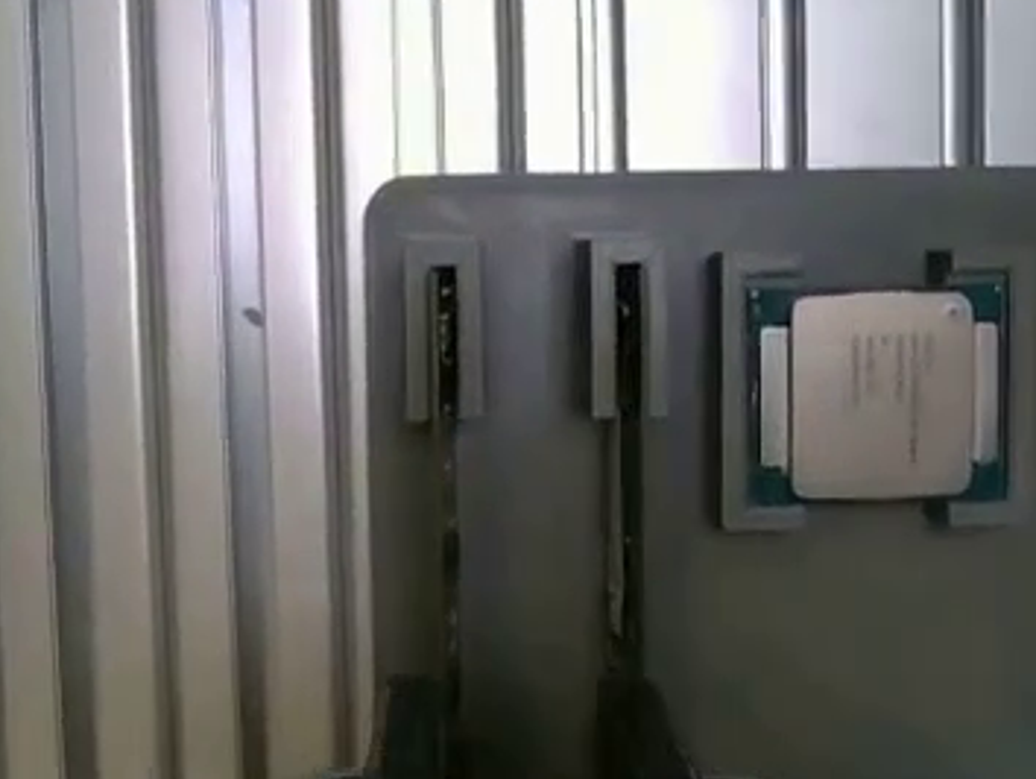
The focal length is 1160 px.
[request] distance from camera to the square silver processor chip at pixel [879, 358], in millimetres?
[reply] Estimated at 233 millimetres.
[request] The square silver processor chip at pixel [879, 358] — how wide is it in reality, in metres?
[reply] About 0.04 metres across.
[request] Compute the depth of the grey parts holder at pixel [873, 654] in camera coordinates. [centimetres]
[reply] Roughly 25 centimetres.
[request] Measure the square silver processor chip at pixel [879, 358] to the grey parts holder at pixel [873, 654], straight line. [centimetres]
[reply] Estimated: 7 centimetres.
